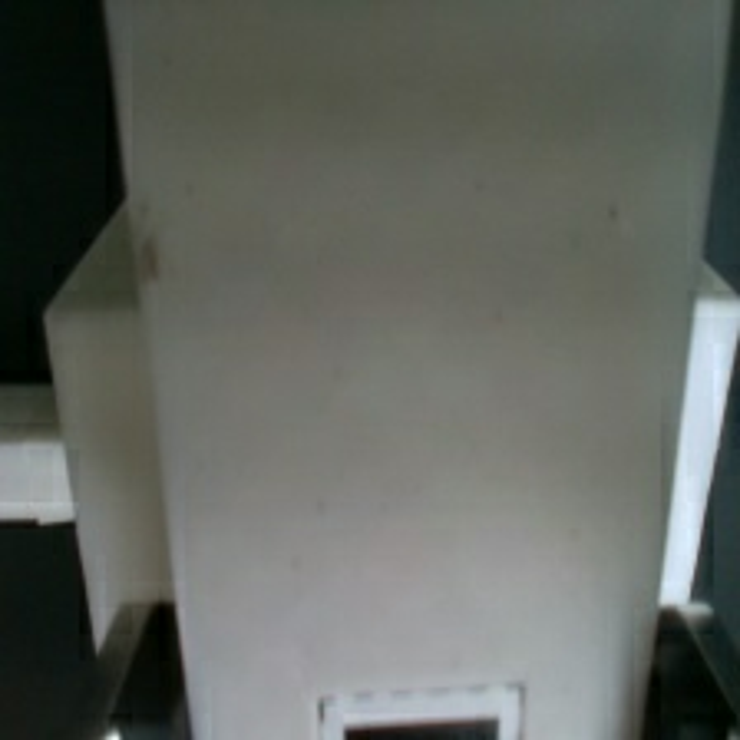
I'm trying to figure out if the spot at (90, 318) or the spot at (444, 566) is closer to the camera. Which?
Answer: the spot at (444, 566)
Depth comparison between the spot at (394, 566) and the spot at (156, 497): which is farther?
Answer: the spot at (156, 497)
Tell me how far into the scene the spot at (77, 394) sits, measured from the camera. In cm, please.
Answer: 9.1 cm
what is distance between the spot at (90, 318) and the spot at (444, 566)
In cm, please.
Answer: 6.4 cm
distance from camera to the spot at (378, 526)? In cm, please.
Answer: 6.4 cm
